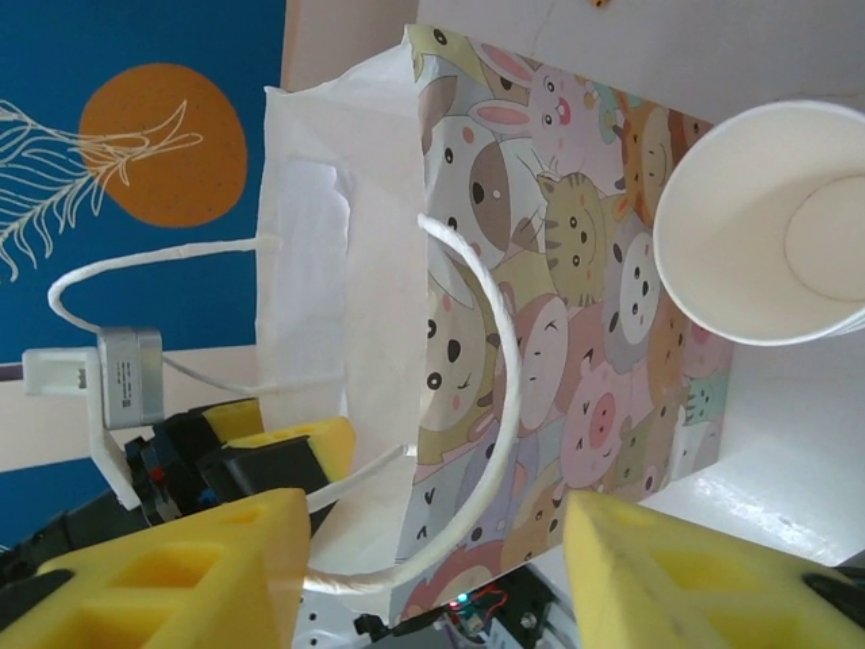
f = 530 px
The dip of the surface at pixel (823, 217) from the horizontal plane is 9 degrees.
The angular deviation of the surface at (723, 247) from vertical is 4 degrees.
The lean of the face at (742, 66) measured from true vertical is 90 degrees.
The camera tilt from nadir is 53 degrees.
